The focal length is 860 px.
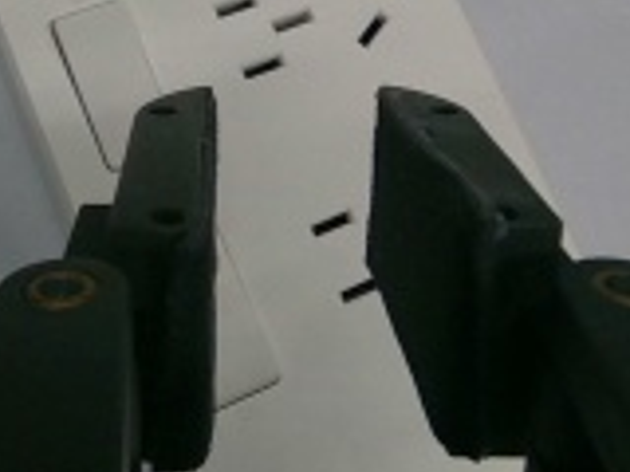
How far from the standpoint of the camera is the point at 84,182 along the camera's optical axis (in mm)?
144

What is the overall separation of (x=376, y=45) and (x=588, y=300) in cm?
9.7

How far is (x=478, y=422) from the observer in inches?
3.44

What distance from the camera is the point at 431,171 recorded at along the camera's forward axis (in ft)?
0.302

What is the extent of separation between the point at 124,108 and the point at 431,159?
0.073 meters

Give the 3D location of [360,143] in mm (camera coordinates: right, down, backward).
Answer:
(8, -17, -159)

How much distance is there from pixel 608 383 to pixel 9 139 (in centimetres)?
13.2

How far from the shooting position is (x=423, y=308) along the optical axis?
9.4cm

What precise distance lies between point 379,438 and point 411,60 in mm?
70

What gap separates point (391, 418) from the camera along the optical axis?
0.153 m

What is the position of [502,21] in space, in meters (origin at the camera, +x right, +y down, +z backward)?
(0.043, -0.050, -0.199)

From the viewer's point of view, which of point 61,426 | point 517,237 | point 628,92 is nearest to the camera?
point 61,426

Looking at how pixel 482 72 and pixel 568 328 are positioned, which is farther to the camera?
pixel 482 72

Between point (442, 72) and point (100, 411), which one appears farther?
point (442, 72)

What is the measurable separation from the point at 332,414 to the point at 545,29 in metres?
0.107

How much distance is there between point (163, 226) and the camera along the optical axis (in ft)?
0.272

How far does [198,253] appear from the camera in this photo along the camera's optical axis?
81 millimetres

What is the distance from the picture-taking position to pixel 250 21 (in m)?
0.157

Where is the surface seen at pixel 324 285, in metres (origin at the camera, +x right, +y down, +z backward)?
(0.001, 0.008, -0.153)

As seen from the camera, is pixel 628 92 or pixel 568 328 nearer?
pixel 568 328

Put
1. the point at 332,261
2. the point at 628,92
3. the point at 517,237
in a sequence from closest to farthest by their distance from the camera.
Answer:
the point at 517,237, the point at 332,261, the point at 628,92

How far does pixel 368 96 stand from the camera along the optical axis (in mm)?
161
